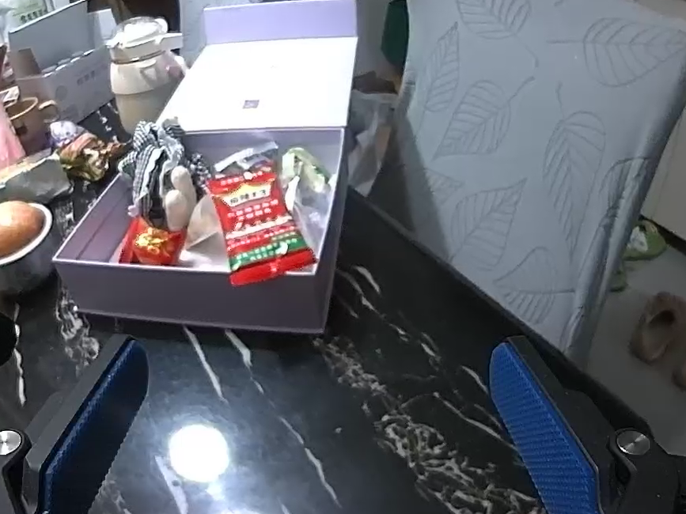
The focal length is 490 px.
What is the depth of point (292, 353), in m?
0.341
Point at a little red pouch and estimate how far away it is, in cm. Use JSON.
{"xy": [153, 246], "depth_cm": 40.2}
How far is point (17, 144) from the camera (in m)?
0.583
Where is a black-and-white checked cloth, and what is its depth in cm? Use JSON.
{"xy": [156, 159], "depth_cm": 44.1}
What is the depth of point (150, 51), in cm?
59.5
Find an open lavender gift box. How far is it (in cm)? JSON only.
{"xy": [203, 289], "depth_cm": 34.4}
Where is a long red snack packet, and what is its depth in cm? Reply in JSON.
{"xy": [260, 226], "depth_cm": 35.5}
